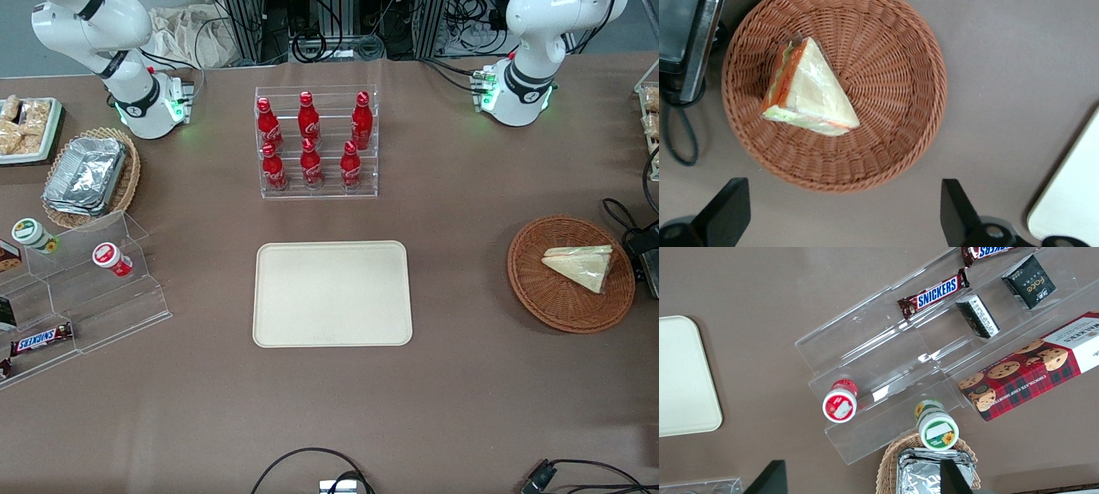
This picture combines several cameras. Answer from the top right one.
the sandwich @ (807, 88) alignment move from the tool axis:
61mm left, then 5mm up
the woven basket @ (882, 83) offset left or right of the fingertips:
29mm right
